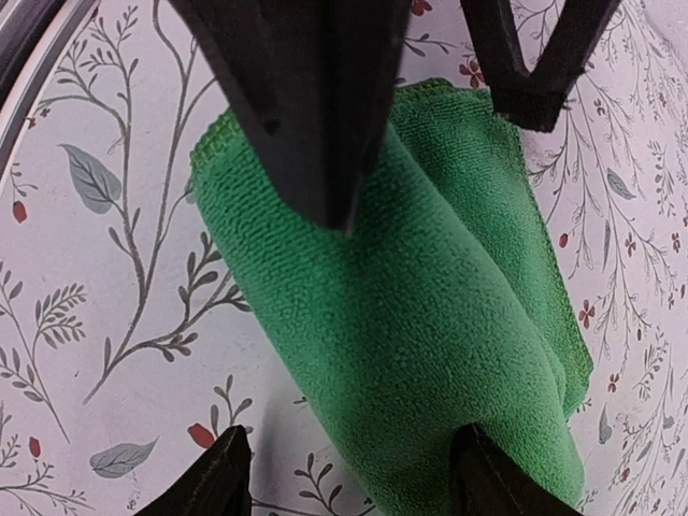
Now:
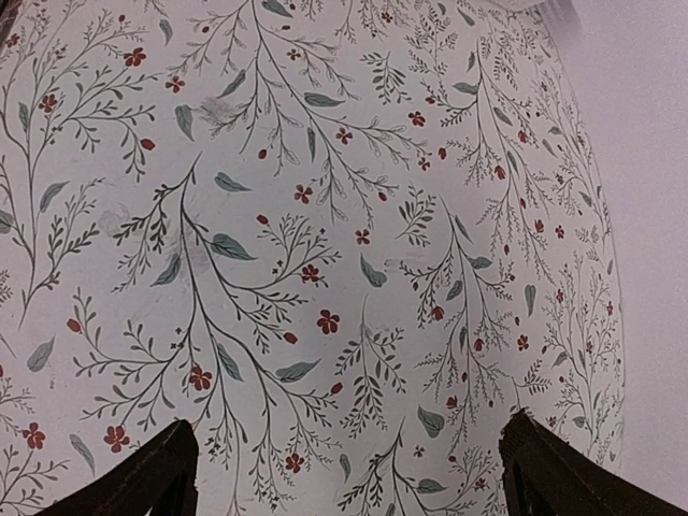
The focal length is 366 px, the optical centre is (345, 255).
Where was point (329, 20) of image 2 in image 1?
[624, 79]
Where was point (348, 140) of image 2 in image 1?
[632, 252]
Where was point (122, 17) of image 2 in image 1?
out of view
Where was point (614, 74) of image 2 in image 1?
out of view
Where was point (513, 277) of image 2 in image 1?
[678, 440]
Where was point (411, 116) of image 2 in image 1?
[673, 238]
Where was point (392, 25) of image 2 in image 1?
[666, 112]
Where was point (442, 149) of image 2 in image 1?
[683, 287]
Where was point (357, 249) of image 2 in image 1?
[604, 398]
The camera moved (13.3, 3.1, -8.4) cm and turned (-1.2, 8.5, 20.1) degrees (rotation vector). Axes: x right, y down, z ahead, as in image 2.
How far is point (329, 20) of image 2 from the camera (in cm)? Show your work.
Same point in image 1: (624, 79)
Lens distortion: too large to triangulate
Depth by eye ≈ 29.9 cm
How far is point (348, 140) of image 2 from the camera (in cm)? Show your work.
Same point in image 1: (632, 252)
Lens distortion: too large to triangulate
Depth by eye ≈ 28.3 cm
